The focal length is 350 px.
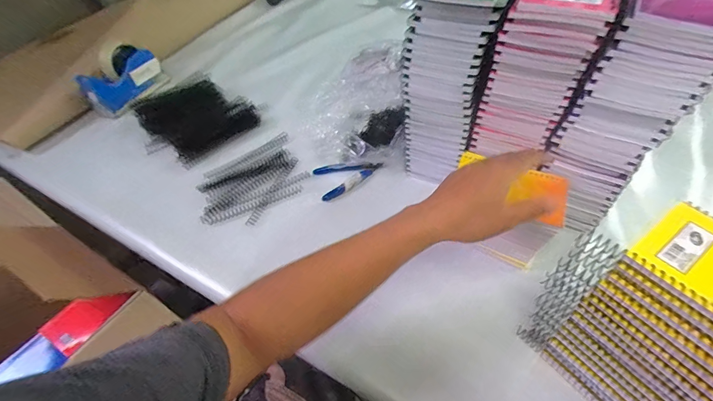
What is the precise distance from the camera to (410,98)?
46.5cm

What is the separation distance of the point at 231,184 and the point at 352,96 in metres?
0.257

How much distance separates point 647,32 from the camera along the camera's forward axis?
0.976 ft

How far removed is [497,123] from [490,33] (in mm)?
114

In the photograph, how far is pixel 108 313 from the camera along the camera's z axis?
0.611 meters

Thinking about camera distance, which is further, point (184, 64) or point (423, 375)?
point (184, 64)

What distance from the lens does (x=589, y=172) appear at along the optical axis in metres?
0.414

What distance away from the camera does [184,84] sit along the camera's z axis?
29.32 inches

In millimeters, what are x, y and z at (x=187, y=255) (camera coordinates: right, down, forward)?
(-243, 80, 523)

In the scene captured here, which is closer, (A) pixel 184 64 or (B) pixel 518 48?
(B) pixel 518 48

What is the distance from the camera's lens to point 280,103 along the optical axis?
0.744m

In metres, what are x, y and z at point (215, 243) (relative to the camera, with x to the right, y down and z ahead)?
(-0.206, 0.064, 0.528)

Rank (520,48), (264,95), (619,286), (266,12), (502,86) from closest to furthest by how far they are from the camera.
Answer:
(619,286) < (520,48) < (502,86) < (264,95) < (266,12)

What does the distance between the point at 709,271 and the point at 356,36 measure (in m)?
0.899

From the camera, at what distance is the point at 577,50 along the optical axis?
323 millimetres

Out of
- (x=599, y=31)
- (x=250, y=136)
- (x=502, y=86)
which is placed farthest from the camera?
(x=250, y=136)

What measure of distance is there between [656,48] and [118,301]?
796mm

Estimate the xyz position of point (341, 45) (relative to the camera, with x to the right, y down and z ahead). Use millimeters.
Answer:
(-38, -399, 912)

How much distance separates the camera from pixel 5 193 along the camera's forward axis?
2.231 feet

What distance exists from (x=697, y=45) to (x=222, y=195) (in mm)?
598

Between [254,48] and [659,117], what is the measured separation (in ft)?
2.796

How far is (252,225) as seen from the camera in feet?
1.769

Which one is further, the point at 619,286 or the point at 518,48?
the point at 518,48
